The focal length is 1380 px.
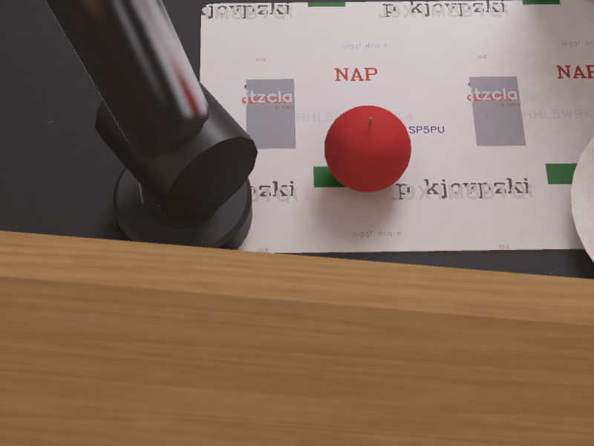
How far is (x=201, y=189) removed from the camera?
108.3 cm

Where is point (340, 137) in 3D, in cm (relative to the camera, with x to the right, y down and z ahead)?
(3.7, -7.3, 117.1)

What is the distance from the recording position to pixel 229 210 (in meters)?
1.16

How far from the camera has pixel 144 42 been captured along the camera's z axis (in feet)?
3.03

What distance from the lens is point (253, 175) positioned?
1223 millimetres

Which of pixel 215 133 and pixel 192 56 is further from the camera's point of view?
pixel 192 56

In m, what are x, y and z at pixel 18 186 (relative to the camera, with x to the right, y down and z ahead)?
(-0.246, -0.032, 1.216)

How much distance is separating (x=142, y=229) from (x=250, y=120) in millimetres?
167

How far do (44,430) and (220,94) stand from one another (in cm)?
65.8

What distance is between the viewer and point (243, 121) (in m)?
1.25

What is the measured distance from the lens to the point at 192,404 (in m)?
0.61

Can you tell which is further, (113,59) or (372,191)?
(372,191)

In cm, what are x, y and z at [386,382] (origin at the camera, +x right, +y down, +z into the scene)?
(3.7, 6.6, 57.4)

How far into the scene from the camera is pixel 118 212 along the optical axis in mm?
1161

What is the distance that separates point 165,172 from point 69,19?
0.643ft

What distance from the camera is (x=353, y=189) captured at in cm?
119.1

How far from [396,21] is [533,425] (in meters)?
0.77

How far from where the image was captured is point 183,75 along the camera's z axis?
993mm

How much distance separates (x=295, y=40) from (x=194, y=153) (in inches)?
11.72

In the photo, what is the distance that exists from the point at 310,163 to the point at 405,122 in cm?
9.8

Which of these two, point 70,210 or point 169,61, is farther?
point 70,210

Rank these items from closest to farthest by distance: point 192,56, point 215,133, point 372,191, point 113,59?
point 113,59
point 215,133
point 372,191
point 192,56

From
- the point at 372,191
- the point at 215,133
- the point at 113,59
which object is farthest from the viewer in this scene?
the point at 372,191
